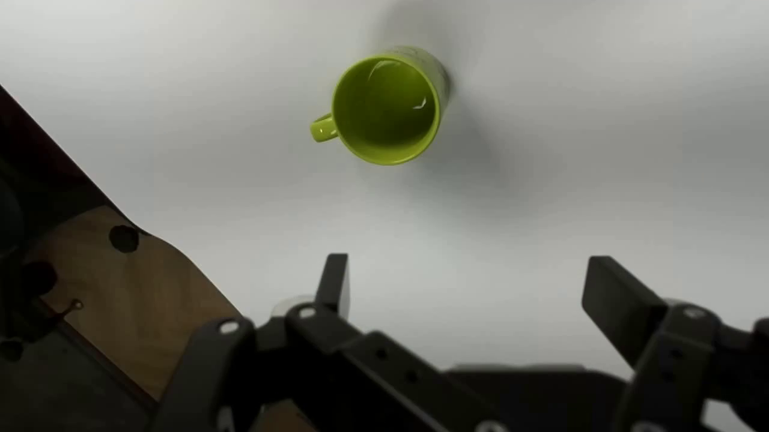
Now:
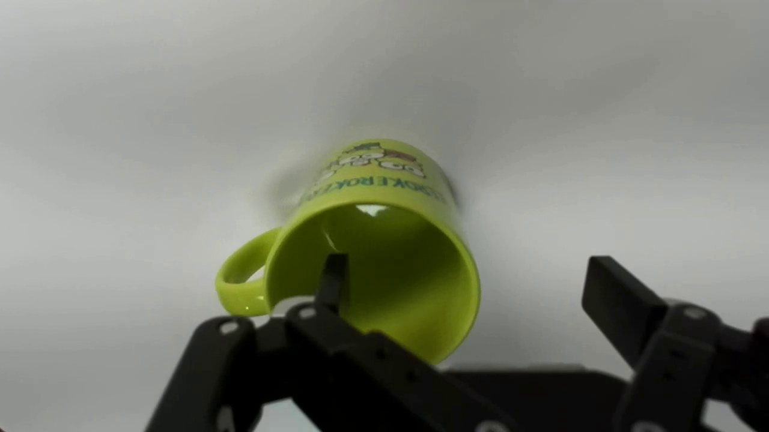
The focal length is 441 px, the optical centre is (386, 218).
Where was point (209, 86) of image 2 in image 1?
[303, 24]
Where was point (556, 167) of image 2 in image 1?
[511, 49]
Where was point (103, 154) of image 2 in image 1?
[248, 74]
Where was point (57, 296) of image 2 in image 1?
[225, 168]
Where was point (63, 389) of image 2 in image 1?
[229, 232]
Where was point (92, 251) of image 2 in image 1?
[244, 136]
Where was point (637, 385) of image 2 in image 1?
on the gripper
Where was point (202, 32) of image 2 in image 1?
out of view
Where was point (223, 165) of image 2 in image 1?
[312, 73]
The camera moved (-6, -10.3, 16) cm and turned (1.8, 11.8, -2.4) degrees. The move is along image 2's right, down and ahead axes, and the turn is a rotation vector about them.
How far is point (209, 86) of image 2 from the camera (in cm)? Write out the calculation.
Same point in image 1: (303, 24)
Lens distortion: small
With the camera's turn undone = (303, 24) rotated by (-1.8, -11.8, 2.4) degrees = (214, 24)
Disparity in y = 24 - 86 = -62 px
Pixels from centre = 24 - 218 = -194 px
Depth = (focal length * move down - pixels from centre * move ahead) / disparity = (441 * (-10.3) - (-194) * 16) / (-62) = (-4542.3 - (-3104)) / (-62) = -1438.3 / (-62) = 23.2 cm
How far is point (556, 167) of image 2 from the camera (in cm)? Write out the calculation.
Same point in image 1: (511, 49)
Lens distortion: small
With the camera's turn undone = (511, 49) rotated by (-1.8, -11.8, 2.4) degrees = (422, 74)
Disparity in x = 422 - 556 = -134 px
Pixels from centre = 422 - 386 = 36 px
Depth = (focal length * move right - pixels from centre * move ahead) / disparity = (441 * (-6) - 36 * 16) / (-134) = (-2646 - 576) / (-134) = -3222 / (-134) = 24.0 cm
